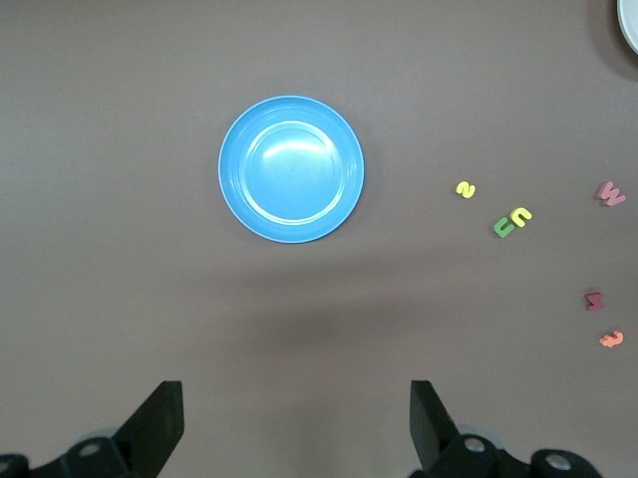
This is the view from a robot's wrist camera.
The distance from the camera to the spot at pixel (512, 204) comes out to 55 cm.
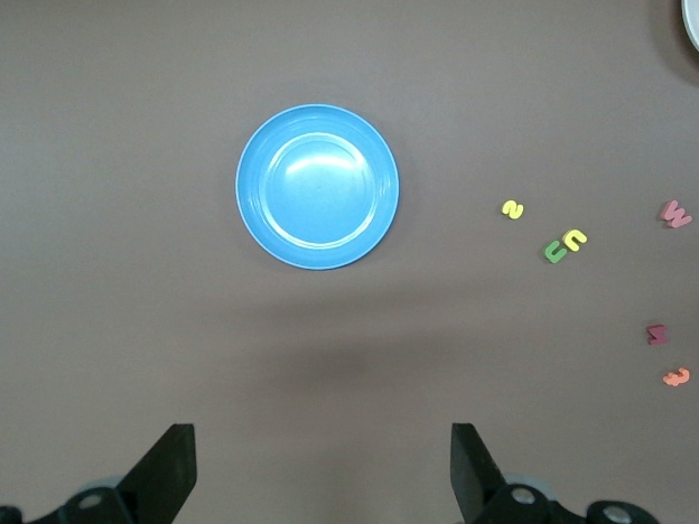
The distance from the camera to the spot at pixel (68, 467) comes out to 61 cm.
